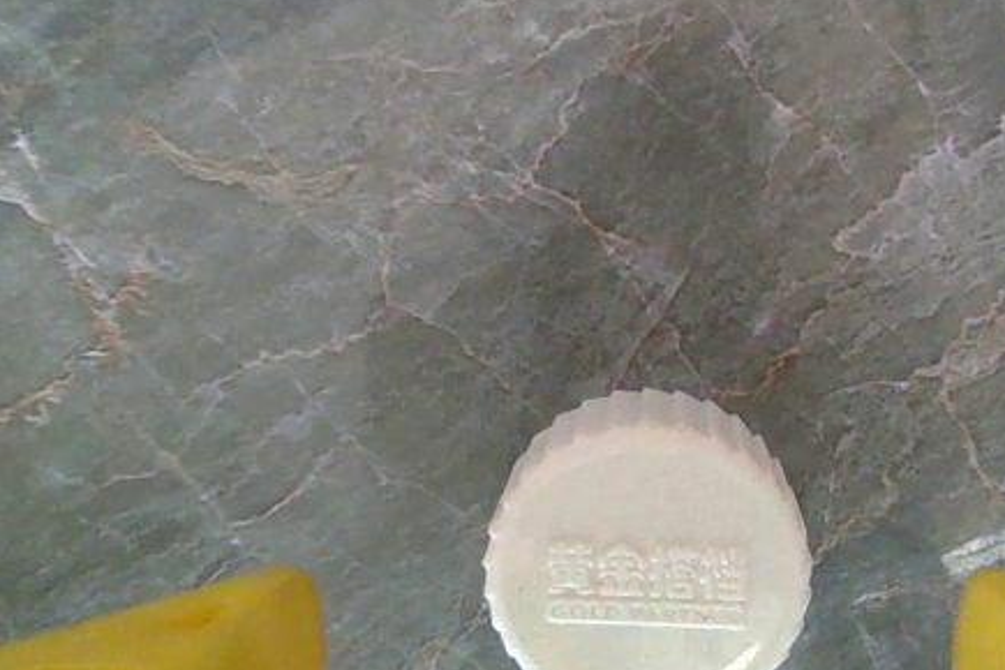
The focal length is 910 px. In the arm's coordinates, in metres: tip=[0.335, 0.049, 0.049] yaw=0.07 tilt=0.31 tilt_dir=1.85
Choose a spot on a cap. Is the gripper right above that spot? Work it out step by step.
Cap: pixel (650, 557)
Spot straight below the gripper: (648, 540)
Error right in the image ≈ 0.000 m
Error up in the image ≈ -0.002 m
Image right, in the arm's axes = (cos(yaw), sin(yaw)) = (cos(0.07), sin(0.07)) = (0.998, 0.070)
Image up, in the arm's axes = (-sin(yaw), cos(yaw)) = (-0.070, 0.998)
Move = error right × image right + error up × image up = 0.000 × (0.998, 0.070) + (-0.002) × (-0.070, 0.998) = (0.000, -0.002) m
New position = tip + move = (0.335, 0.049) + (0.000, -0.002) = (0.335, 0.047) m
Distance to move = √(0.000² + (-0.002)²) = 0.002 m
Lined up (within 0.02 m)? 0.002 < 0.02, so yes
